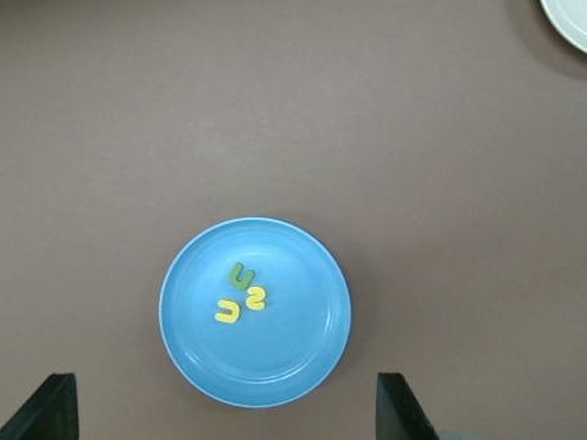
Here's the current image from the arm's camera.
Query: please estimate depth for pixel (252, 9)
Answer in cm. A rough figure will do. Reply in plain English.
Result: The estimated depth of pixel (252, 9) from the camera is 53cm.
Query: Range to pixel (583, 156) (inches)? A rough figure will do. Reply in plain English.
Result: Seen from the camera, pixel (583, 156) lies at a depth of 22in.
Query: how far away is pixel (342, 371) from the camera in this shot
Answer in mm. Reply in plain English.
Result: The depth of pixel (342, 371) is 558mm.
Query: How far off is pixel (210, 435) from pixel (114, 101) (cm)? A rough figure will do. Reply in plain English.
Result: The actual distance between pixel (114, 101) and pixel (210, 435) is close to 38cm.
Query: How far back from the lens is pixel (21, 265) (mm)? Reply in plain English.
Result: In this image, the depth of pixel (21, 265) is roughly 541mm.
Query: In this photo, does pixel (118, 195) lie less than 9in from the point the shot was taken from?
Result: No.
